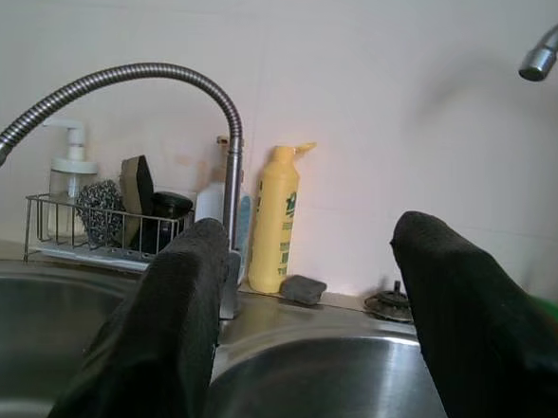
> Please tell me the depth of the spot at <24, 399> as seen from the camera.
It's 426mm away.
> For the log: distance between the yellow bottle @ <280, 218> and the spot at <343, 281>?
roughly 130mm
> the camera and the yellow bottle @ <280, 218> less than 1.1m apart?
yes
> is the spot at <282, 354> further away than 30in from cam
no
